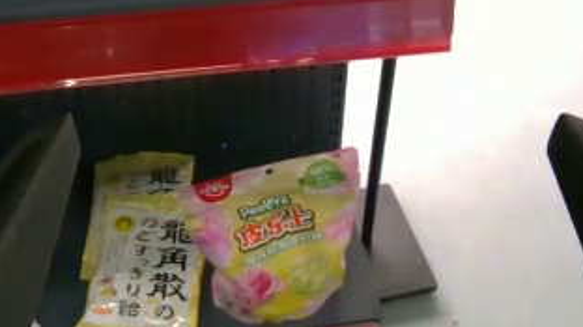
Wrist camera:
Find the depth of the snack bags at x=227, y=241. 23.8 inches
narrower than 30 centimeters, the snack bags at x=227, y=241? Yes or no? Yes
